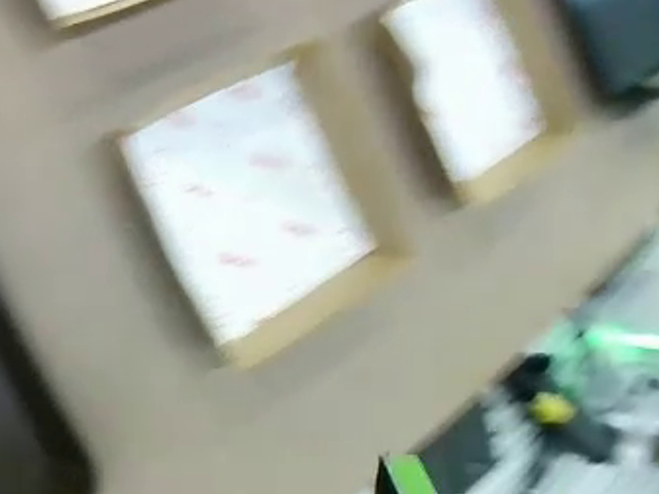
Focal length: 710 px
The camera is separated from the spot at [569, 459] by 31.4 inches.
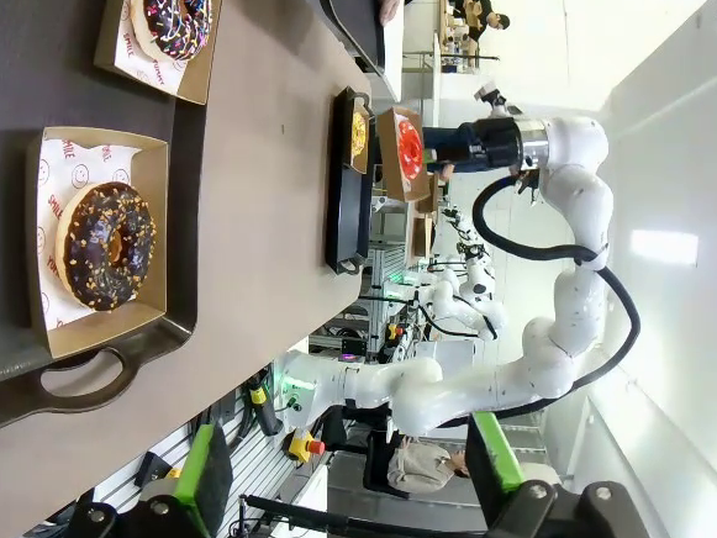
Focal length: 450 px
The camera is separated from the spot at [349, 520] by 30.4 inches.
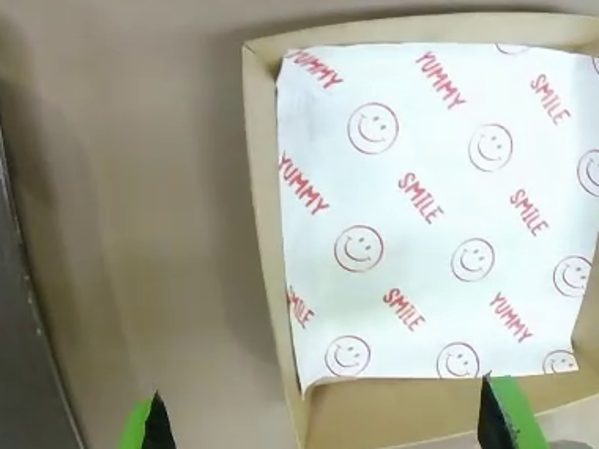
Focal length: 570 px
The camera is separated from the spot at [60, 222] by 7.8 inches.
